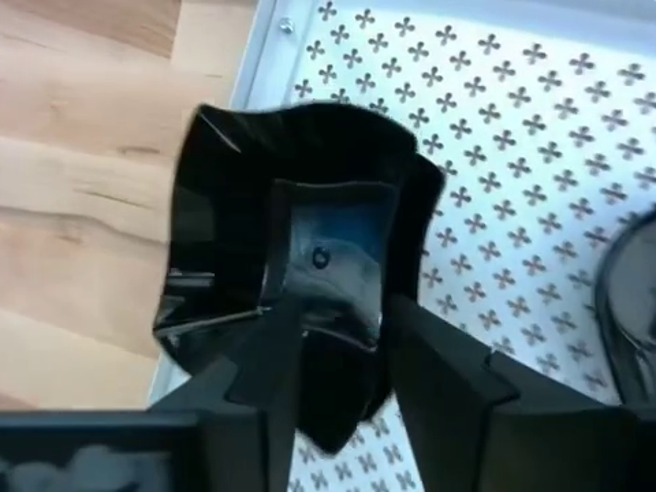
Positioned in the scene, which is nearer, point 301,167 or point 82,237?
point 301,167

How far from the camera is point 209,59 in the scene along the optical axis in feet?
0.641

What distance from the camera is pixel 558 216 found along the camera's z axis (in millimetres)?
164

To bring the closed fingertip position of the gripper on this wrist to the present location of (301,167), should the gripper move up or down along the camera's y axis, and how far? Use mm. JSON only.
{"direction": "up", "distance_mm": 46}

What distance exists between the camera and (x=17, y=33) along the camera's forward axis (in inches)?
8.68

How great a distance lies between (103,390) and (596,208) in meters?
0.230

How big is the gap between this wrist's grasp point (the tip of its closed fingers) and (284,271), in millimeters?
59

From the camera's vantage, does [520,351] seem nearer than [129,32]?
Yes

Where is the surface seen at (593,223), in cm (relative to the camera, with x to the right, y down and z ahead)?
(9.5, -0.8, 16.2)

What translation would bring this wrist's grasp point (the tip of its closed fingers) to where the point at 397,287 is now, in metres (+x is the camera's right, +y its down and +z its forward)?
(0.017, -0.004, 0.040)

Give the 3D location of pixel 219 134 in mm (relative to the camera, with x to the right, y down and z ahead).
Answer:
(-39, -40, 159)

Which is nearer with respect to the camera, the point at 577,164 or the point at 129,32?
the point at 577,164

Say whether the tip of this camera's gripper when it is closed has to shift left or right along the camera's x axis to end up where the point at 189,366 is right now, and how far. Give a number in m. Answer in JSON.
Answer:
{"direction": "left", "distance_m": 0.056}

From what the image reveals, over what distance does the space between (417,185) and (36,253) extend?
0.642 feet

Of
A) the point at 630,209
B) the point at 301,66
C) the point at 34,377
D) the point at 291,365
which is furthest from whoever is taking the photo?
the point at 34,377

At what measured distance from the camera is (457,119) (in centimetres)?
17.2

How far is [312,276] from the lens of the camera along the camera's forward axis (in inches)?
6.27

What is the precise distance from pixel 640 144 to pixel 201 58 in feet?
0.579

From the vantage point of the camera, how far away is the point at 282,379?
7.1cm

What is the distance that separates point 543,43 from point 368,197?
0.087 metres

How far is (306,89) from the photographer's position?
0.183 meters

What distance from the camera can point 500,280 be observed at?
170 millimetres

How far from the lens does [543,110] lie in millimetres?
164

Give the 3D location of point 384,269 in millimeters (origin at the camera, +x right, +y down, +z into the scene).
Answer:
(19, 8, 149)

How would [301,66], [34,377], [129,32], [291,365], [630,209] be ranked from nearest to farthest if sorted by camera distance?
1. [291,365]
2. [630,209]
3. [301,66]
4. [129,32]
5. [34,377]

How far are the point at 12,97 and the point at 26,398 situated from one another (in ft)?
0.517

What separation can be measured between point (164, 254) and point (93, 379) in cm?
7.5
